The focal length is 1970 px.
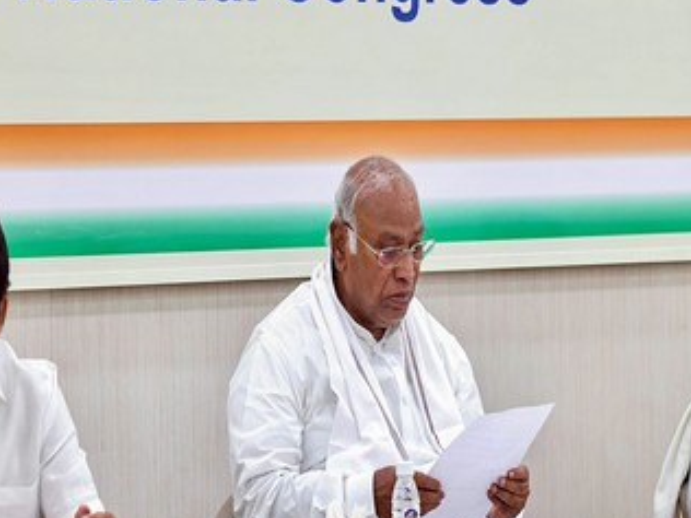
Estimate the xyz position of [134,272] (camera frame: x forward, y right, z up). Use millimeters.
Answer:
(4791, -514, -32)

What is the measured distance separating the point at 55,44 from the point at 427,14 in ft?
3.35

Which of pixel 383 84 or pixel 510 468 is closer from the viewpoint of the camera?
pixel 510 468

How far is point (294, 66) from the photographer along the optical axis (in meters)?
4.95

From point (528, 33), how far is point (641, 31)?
0.36 m

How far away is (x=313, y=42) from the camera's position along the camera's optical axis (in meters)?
4.98

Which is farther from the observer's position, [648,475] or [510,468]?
[648,475]

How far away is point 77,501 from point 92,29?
128 centimetres

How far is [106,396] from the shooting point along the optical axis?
4.81 m

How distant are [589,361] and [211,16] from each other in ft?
4.80

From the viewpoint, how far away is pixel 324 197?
16.5ft

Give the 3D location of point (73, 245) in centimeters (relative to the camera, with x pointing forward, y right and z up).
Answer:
(472, -65, 3)

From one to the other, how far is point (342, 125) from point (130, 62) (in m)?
0.60

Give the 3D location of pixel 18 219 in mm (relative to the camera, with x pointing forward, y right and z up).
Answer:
(4661, -775, 93)

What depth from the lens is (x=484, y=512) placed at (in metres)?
4.02

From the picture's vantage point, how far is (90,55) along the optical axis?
15.5 feet

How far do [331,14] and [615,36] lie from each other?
87cm

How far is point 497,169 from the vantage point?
5.24 meters

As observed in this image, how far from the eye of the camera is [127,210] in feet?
15.7

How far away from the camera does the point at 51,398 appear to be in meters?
3.99
